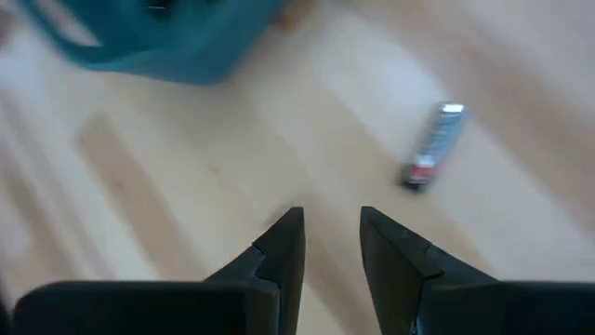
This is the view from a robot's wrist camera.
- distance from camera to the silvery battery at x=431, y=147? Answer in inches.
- 6.4in
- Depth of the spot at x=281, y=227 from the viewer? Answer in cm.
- 8.7cm
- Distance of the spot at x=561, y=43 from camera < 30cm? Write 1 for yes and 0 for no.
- 1
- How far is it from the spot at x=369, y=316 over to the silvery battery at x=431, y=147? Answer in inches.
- 4.0in
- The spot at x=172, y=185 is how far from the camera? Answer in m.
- 0.215m
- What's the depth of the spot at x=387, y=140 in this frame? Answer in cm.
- 17.1cm
